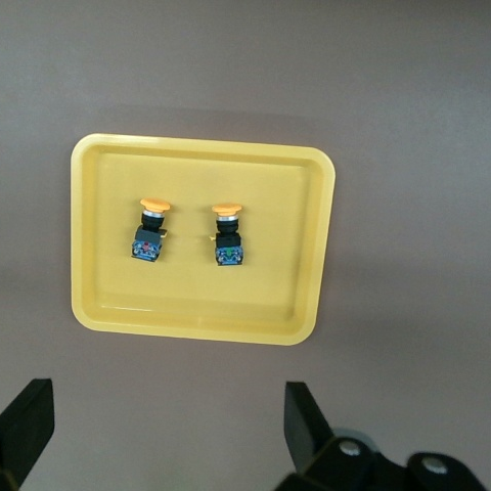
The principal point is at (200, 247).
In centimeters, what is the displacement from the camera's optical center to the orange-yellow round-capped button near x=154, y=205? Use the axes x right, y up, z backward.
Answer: (-5.8, 5.4, -51.0)
